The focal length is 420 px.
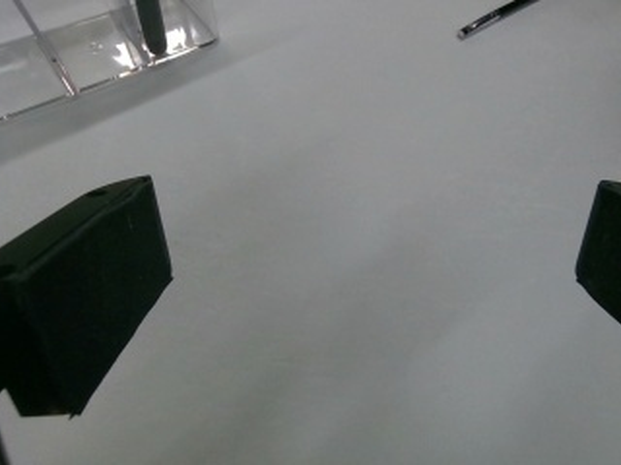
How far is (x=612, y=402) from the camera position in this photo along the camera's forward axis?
15.0 cm

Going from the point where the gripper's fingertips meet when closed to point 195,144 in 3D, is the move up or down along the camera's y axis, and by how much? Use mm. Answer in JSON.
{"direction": "up", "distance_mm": 39}

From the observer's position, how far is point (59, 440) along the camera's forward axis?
0.480 ft

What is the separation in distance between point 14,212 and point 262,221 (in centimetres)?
10.6

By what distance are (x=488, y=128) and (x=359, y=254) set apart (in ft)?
0.346

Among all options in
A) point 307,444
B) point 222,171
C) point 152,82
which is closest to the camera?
point 307,444

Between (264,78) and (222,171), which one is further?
(264,78)

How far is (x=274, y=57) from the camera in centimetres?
24.6

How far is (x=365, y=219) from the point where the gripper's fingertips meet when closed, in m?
0.085

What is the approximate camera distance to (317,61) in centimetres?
24.5

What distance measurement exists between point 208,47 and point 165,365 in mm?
181

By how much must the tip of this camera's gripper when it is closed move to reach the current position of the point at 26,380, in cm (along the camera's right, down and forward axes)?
(-5.5, 2.6, -4.3)

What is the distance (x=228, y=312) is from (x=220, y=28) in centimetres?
18.1

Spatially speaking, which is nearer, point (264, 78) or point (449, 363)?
point (449, 363)

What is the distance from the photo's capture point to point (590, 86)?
236 mm

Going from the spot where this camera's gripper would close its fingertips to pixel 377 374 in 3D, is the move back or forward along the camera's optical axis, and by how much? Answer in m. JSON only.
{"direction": "forward", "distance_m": 0.050}

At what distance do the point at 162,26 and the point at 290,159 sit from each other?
99 mm

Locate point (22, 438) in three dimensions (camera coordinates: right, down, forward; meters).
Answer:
(-0.094, 0.068, 0.147)

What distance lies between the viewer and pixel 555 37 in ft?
0.845

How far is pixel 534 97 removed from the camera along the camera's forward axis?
0.231 meters

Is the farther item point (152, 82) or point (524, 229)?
point (152, 82)

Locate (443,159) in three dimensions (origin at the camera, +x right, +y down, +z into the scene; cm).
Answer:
(6.8, -3.7, 20.9)

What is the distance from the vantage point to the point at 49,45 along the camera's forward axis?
0.239 m

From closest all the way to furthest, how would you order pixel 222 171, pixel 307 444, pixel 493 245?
pixel 307 444
pixel 493 245
pixel 222 171

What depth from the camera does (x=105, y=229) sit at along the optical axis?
0.073 meters

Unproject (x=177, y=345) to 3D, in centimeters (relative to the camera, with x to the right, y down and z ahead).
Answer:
(-4.9, 4.3, 16.2)

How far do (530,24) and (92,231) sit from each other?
298 millimetres
